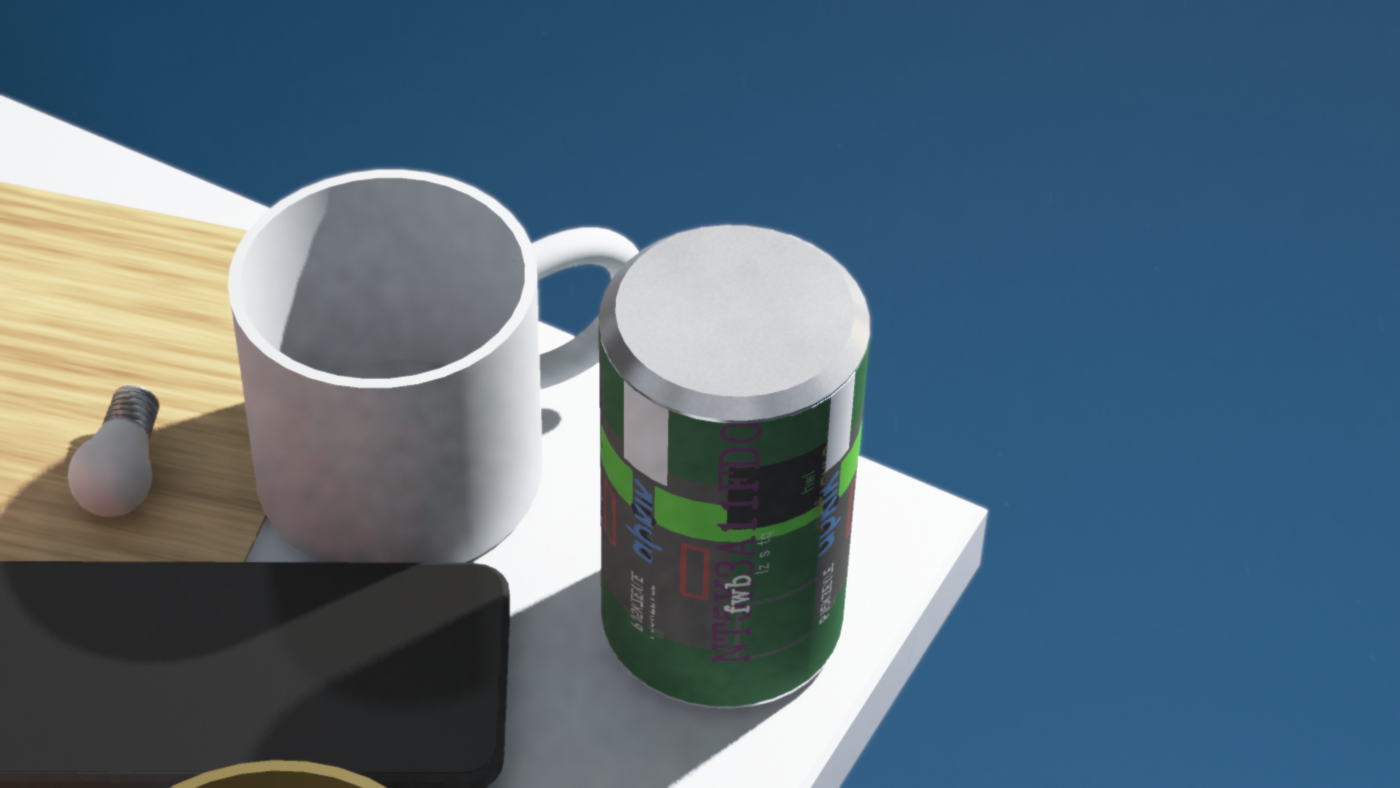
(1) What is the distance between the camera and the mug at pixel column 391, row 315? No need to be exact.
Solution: About 834 mm from the camera.
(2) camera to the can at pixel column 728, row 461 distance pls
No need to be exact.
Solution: Looks like 694 mm.
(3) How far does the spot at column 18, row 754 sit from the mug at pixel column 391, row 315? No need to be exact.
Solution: About 169 mm apart.
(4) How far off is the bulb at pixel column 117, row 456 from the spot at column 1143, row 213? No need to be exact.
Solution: The distance is about 1449 mm.
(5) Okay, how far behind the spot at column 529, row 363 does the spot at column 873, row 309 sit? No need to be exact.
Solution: The spot at column 873, row 309 is farther by 1302 mm.
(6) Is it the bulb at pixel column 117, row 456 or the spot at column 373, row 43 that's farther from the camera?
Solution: the spot at column 373, row 43
